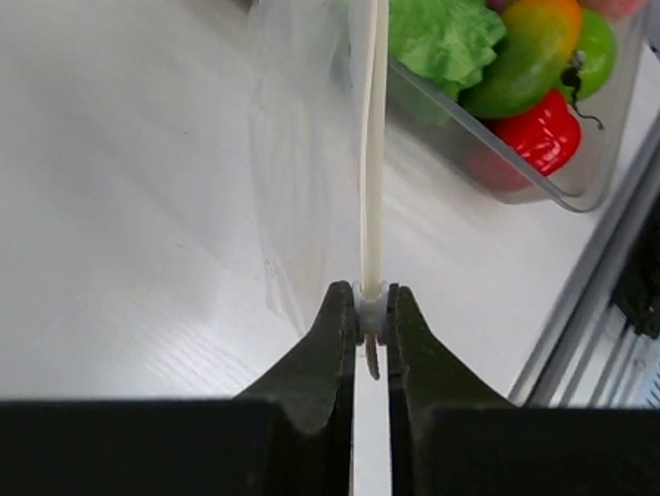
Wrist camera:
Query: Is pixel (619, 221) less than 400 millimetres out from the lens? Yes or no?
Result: No.
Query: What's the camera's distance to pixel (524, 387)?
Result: 483 millimetres.
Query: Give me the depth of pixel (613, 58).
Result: I'd estimate 471 millimetres.
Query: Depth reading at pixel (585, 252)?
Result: It's 551 millimetres away.
